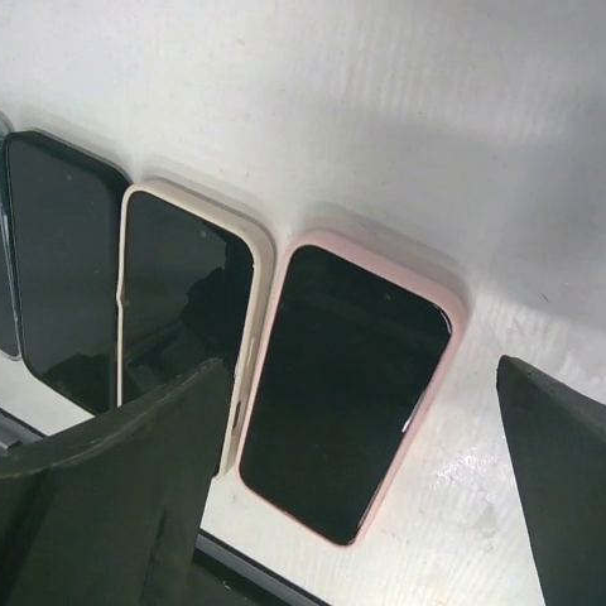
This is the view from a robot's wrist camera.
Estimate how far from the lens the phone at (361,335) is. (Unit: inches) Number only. 7.6
